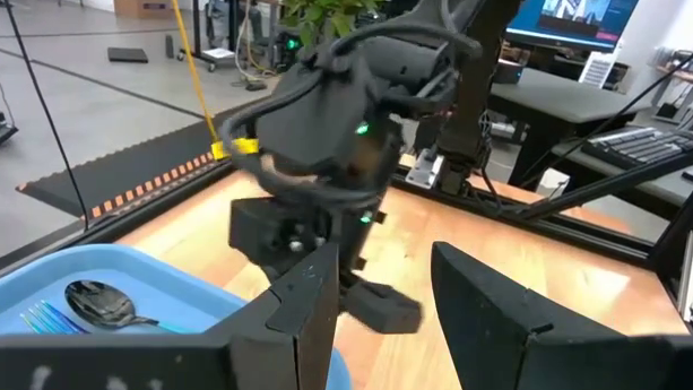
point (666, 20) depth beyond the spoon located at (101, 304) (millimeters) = 3680
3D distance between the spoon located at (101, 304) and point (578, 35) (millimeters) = 1311
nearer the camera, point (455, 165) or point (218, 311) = point (218, 311)
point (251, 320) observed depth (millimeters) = 62
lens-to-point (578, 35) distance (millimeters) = 1074
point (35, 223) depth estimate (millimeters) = 1674
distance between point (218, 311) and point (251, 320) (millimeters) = 354
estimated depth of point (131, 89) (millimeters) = 3332
